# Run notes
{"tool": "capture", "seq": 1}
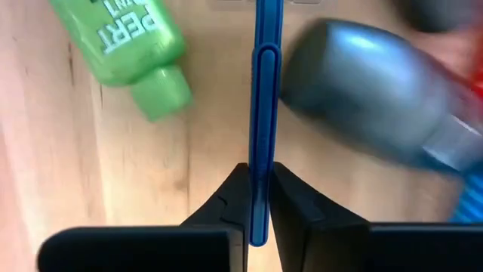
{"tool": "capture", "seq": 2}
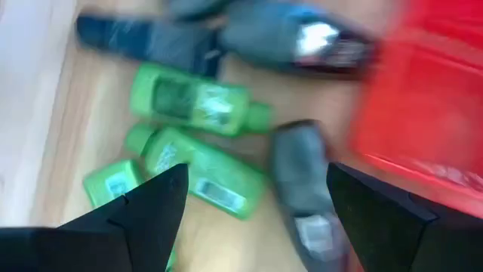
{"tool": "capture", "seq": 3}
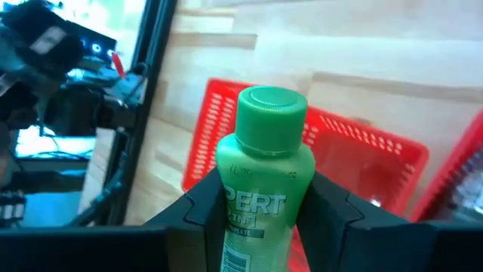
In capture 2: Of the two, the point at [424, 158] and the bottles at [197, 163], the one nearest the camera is the bottles at [197, 163].
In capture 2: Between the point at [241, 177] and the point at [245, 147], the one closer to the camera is the point at [241, 177].
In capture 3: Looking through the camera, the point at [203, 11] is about 42.3 centimetres away.
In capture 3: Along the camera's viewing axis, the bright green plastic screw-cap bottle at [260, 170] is 7.8 centimetres out.
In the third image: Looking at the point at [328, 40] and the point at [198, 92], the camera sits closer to the point at [328, 40].
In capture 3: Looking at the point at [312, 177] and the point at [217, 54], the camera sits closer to the point at [312, 177].
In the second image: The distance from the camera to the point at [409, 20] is 16.8 centimetres.
